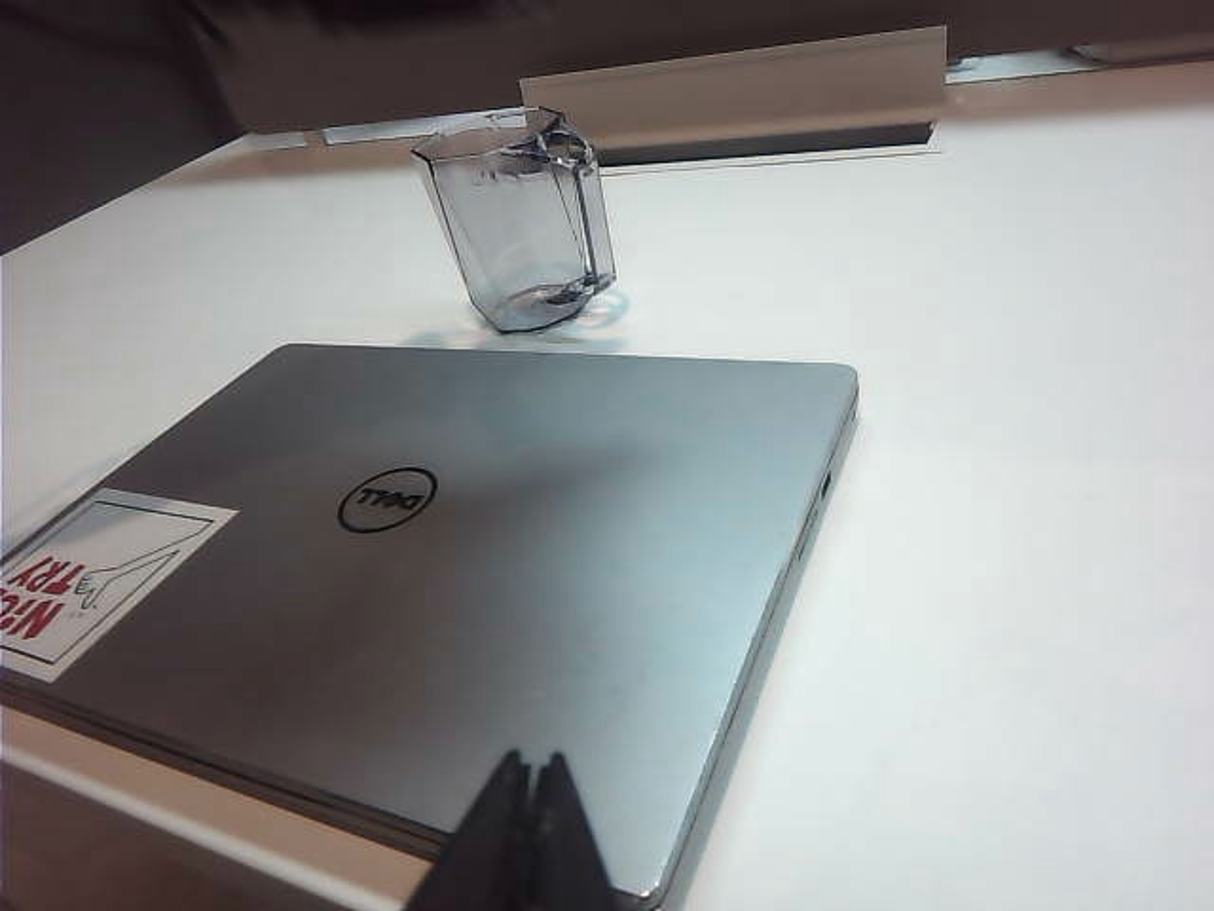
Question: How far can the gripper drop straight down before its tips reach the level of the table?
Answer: 126 mm

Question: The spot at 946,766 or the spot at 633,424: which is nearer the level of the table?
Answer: the spot at 946,766

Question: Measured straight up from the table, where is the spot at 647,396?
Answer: 22 mm

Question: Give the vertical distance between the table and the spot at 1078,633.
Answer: 0 mm

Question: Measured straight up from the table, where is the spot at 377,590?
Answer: 22 mm

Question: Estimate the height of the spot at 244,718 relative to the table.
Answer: 22 mm

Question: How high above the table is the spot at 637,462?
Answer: 21 mm

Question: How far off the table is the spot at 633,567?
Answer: 22 mm

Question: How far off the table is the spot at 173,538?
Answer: 21 mm

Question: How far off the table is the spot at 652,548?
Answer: 22 mm

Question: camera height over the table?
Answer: 209 mm

